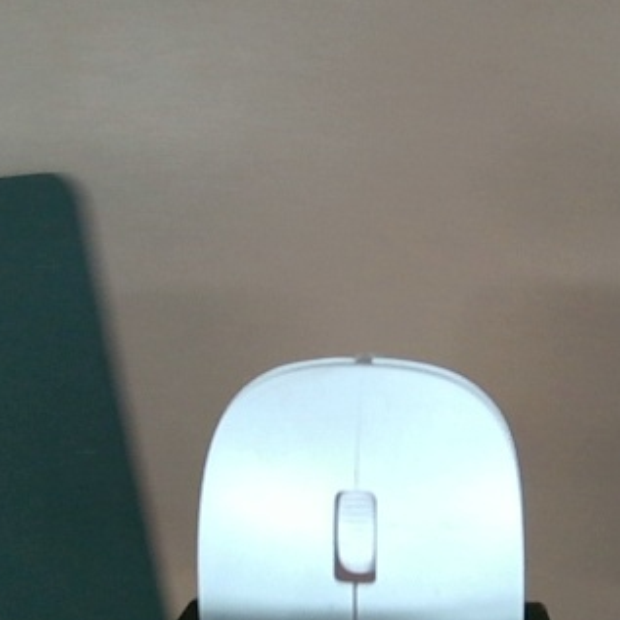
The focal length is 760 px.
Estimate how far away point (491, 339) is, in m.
0.27
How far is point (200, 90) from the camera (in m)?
0.26
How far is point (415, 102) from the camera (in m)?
0.25
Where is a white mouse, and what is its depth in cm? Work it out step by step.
Pixel: (360, 519)
Endpoints: (200, 597), (523, 597)
Span in pixels = 523 - 200 = 323 px
True span ≈ 5.7 cm
Depth = focal length × true span / span in pixels = 760 × 5.7 / 323 = 13.4 cm
